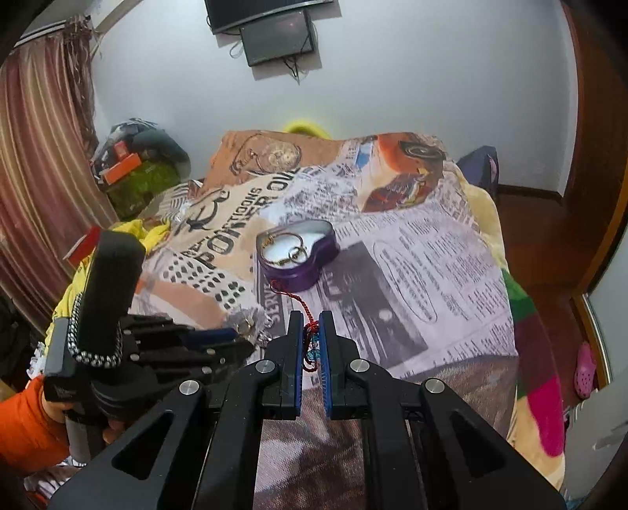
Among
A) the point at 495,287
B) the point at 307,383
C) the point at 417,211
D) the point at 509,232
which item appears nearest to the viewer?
the point at 307,383

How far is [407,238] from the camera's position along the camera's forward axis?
28.5cm

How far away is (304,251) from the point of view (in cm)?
27.8

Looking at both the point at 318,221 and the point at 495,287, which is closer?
the point at 495,287

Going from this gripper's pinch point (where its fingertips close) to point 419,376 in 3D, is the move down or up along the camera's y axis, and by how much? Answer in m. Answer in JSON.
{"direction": "down", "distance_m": 0.052}

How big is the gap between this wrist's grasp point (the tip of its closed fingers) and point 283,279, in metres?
0.128

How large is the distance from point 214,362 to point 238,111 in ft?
5.170

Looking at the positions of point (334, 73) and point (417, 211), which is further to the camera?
point (334, 73)

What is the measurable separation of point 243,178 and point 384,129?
1.054 metres

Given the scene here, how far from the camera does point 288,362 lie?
0.278 feet

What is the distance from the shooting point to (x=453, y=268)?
235 millimetres

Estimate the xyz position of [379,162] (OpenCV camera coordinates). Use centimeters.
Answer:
(19.2, -25.5, 58.2)

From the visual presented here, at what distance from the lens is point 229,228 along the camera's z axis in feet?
1.150

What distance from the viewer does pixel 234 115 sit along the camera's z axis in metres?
1.320

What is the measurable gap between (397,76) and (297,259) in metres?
1.354

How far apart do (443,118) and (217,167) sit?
1287 mm

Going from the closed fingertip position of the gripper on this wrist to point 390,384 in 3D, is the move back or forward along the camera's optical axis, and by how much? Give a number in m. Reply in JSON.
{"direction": "back", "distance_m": 0.062}

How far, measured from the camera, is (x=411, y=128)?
1.195m

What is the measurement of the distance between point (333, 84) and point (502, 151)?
1177 millimetres

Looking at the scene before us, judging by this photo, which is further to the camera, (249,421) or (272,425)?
(272,425)

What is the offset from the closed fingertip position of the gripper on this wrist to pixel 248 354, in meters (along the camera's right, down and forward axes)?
(-0.053, 0.049, 0.074)

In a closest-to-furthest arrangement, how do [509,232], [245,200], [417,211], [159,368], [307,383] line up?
[159,368], [307,383], [417,211], [245,200], [509,232]

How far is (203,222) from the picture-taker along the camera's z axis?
39.1 cm

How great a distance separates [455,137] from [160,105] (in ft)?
6.668

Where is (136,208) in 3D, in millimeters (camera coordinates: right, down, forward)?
(-1205, -364, 1391)

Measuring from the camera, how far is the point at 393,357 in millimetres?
172

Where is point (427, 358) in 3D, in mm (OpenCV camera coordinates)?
(96, 78, 163)
